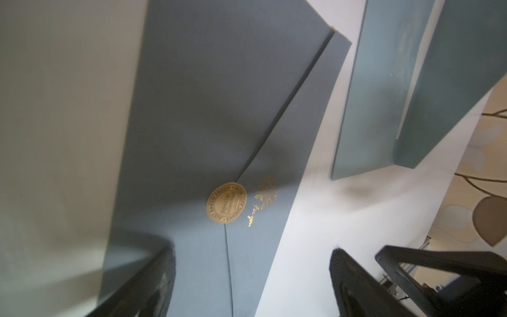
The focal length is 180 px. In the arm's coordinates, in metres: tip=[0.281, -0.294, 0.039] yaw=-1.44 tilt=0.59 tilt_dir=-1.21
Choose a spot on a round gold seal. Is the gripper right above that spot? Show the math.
Round gold seal: at (226, 202)
Going straight down, the gripper lands at: (233, 230)
Offset right in the picture ≈ -0.003 m
Offset up in the picture ≈ 0.022 m
Picture right, in the arm's axes = (cos(yaw), sin(yaw)) = (cos(-1.44), sin(-1.44)) = (0.130, -0.991)
Picture up, in the arm's axes = (-sin(yaw), cos(yaw)) = (0.991, 0.130)
Move = offset right * picture right + offset up * picture up = -0.003 * (0.130, -0.991) + 0.022 * (0.991, 0.130) = (0.021, 0.006) m
Goal = tip + move = (0.281, -0.294) + (0.021, 0.006) = (0.302, -0.288) m
Length of the move = sqrt(0.021^2 + 0.006^2) = 0.022 m
Lined up (within 0.02 m)? 0.022 >= 0.02, so no
